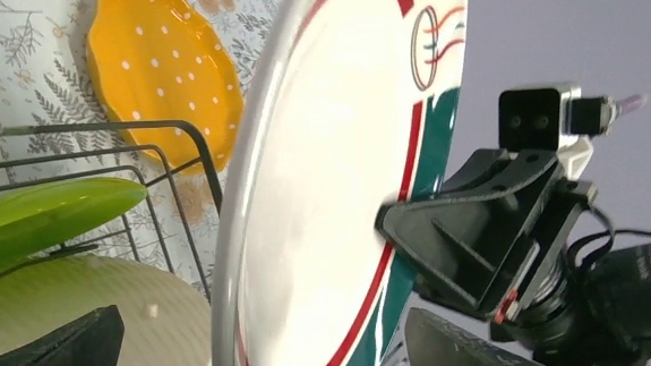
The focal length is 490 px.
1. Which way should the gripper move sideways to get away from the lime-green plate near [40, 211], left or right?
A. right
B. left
A. right
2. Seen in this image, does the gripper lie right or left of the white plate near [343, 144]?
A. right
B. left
B. left
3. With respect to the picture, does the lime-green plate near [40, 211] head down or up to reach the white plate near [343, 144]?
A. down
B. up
B. up
